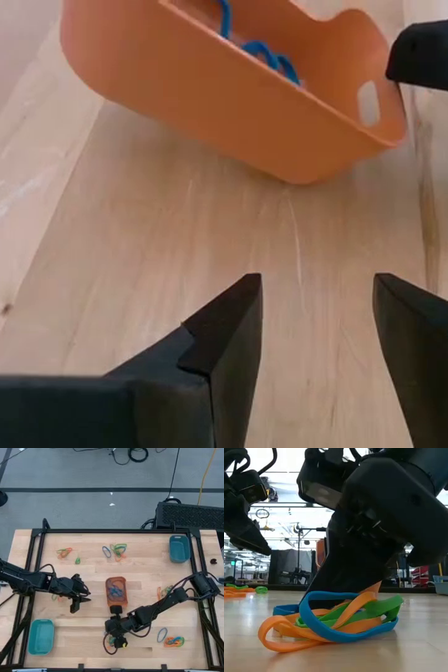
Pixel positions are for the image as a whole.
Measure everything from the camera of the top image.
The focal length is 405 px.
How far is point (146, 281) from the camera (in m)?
0.18
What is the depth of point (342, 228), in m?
0.21
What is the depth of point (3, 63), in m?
0.22
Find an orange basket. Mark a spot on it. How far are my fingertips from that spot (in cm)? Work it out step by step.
Where the fingertips would meet: at (318, 298), depth: about 11.0 cm
Orange basket: at (240, 92), depth: about 15.6 cm
Forward = object depth - fingertip depth = 15.6 - 11.0 = 4.6 cm
Right of the fingertips: about -2.6 cm
Down from the fingertips: about -7.1 cm
Total distance = sqrt(forward^2 + right^2 + down^2) = sqrt(4.6^2 + (-2.6)^2 + (-7.1)^2) = 8.9 cm
